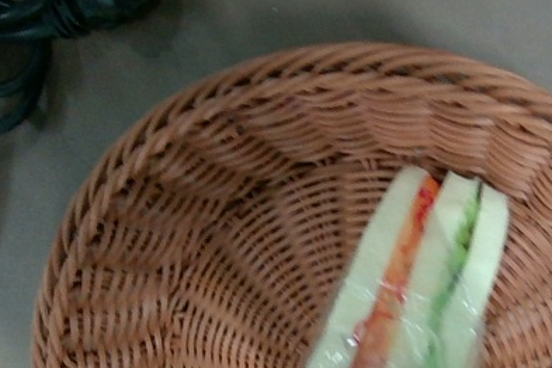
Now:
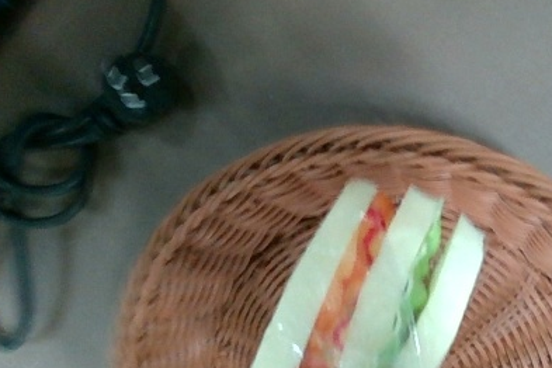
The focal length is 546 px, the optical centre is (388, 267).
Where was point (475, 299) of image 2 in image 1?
[495, 284]
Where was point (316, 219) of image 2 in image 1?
[312, 169]
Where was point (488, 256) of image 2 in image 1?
[515, 232]
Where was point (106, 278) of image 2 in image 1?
[47, 210]
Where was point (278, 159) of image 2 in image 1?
[276, 74]
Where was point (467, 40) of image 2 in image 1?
out of view
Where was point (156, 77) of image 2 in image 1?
out of view
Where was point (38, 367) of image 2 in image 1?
out of view
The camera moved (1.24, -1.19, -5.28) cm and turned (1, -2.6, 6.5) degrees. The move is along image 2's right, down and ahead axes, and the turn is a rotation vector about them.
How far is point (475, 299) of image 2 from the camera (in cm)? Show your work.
Match in image 1: (495, 284)
Lens distortion: small
With the camera's turn undone = (495, 284) rotated by (-1, 2.6, -6.5) degrees = (523, 280)
Disparity in x = 523 - 475 = 48 px
Pixels from centre = 523 - 388 = 135 px
Depth = (focal length * move right - pixels from centre * move ahead) / disparity = (546 * 1.24 - 135 * (-5.28)) / 48 = (677.04 - (-712.8)) / 48 = 1389.84 / 48 = 29.0 cm
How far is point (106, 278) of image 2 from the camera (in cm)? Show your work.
Match in image 1: (47, 210)
Lens distortion: small
With the camera's turn undone = (47, 210) rotated by (-1, 2.6, -6.5) degrees = (77, 257)
Disparity in x = 77 - 106 = -29 px
Pixels from centre = 77 - 388 = -311 px
Depth = (focal length * move right - pixels from centre * move ahead) / disparity = (546 * 1.24 - (-311) * (-5.28)) / (-29) = (677.04 - 1642.08) / (-29) = -965.04 / (-29) = 33.3 cm
